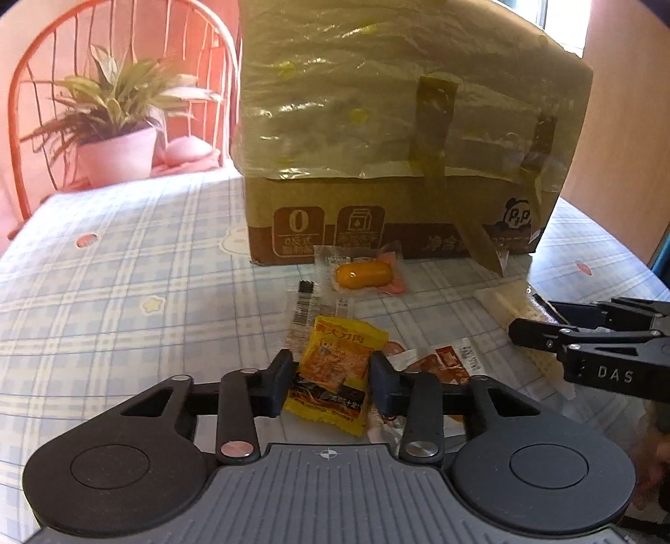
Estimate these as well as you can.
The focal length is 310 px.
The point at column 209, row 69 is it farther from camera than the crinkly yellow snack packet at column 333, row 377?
yep
